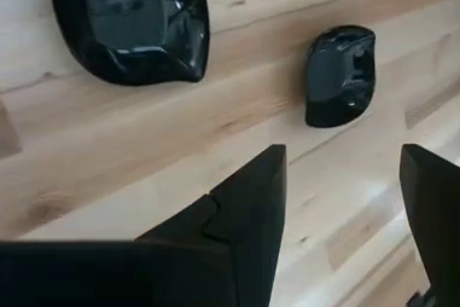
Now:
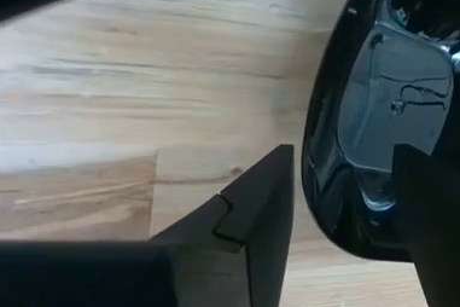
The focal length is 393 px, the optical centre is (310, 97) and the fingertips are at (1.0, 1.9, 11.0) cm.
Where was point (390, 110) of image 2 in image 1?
[120, 12]
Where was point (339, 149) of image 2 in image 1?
[92, 35]
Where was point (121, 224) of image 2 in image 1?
out of view
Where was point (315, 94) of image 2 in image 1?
[63, 19]
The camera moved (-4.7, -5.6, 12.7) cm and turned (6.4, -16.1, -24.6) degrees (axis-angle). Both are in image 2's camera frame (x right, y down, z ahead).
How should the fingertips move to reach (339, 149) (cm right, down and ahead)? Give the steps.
Same point in image 1: (92, 35)
Lens distortion: small
Corrected for the turn = (92, 35) rotated by (-6.4, 16.1, 24.6) degrees = (250, 29)
Parallax in y = 29 − 149 = -120 px
Pixels from centre = 29 − 97 = -68 px
Depth = (focal length × move down − pixels from centre × move ahead) / parallax = (393 × (-5.6) − (-68) × 12.7) / (-120) = (-2200.8 − (-863.6)) / (-120) = -1337.2 / (-120) = 11.1 cm
Right of the camera = (x − centre x) × depth / focal length = (339 − 310) × 11.1 / 393 = 0.8 cm
Down from the camera = (y − centre y) × depth / focal length = (149 − 97) × 11.1 / 393 = 1.5 cm
From the fingertips = (right, down, depth) − fingertips = (0.8, 1.5, 11.1) − (1.0, 1.9, 11.0) = (-0.2, -0.4, 0.1) cm
Would the fingertips close on that exact spot? yes
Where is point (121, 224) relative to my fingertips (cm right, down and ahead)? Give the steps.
Same point in image 1: out of view, so can't triangulate
Depth by eye ≈ 10.9 cm
Right of the camera = (x − centre x) × depth / focal length = (121 − 310) × 10.9 / 393 = -5.2 cm
Down from the camera = (y − centre y) × depth / focal length = (224 − 97) × 10.9 / 393 = 3.5 cm
From the fingertips = (right, down, depth) − fingertips = (-5.2, 3.5, 10.9) − (1.0, 1.9, 11.0) = (-6.2, 1.6, -0.1) cm
Would the fingertips close on that exact spot? no
